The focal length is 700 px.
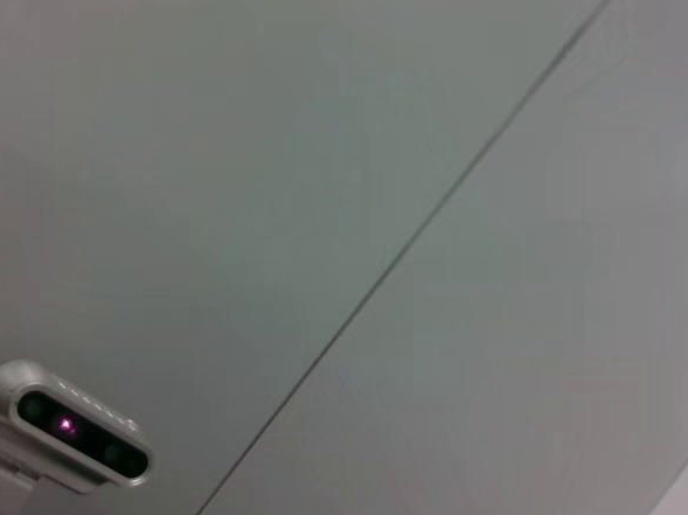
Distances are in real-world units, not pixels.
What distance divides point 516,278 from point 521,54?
21.3cm

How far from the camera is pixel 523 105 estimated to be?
0.675 meters

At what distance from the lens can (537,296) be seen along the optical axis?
0.705 meters

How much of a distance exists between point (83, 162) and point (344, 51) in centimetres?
24.7

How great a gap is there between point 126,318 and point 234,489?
192 mm

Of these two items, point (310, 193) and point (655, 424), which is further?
point (655, 424)

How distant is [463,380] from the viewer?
2.302 feet

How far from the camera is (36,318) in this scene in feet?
2.032

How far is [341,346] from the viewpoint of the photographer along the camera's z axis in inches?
26.55

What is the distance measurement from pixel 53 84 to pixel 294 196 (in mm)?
222

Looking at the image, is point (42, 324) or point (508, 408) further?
point (508, 408)

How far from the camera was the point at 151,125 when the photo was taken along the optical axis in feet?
2.026

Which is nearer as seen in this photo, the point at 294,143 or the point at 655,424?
the point at 294,143

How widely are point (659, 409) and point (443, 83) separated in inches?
16.18

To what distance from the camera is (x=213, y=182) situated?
633 mm

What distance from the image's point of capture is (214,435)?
2.170 ft

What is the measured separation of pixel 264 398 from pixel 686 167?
0.476 metres

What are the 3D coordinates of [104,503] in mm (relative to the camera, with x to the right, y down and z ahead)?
(-219, 226, 651)

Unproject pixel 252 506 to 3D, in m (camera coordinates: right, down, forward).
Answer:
(-0.087, 0.238, 0.676)

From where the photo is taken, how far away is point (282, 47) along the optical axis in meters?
0.629

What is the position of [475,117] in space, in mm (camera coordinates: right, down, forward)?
(124, -132, 669)
